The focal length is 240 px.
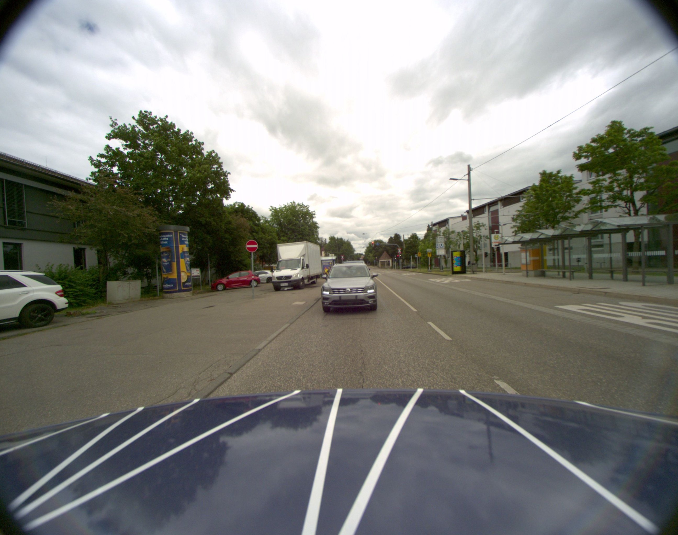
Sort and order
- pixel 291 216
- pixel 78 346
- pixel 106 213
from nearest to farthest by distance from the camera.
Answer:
pixel 78 346 → pixel 106 213 → pixel 291 216

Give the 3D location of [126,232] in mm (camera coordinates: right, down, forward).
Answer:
(-12314, -2179, 13712)

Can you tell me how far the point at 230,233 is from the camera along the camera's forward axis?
23108mm

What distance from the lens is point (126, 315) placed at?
976cm

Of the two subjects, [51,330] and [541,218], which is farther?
[541,218]

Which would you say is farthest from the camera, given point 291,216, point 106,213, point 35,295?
point 291,216

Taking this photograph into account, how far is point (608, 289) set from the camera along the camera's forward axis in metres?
9.56

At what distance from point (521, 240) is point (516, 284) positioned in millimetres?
3273

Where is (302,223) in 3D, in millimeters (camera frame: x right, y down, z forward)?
(-8621, -10757, 54514)

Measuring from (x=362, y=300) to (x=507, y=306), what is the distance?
562 centimetres

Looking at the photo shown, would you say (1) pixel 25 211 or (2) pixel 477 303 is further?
(1) pixel 25 211

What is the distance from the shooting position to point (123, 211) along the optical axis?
44.1 ft

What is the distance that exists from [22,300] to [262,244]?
81.5 feet

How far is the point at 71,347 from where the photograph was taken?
570 centimetres

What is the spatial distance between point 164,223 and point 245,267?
11697 millimetres

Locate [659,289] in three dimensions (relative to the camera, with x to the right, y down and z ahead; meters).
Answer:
(11.78, 0.71, 8.79)

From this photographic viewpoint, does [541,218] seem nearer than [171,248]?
No

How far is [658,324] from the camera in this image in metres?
5.55

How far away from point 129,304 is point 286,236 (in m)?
44.5

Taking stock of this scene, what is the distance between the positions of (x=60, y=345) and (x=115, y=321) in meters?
2.97

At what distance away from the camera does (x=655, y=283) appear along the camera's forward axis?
10.1 m

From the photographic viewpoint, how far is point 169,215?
16452mm

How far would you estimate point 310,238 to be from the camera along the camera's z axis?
178ft
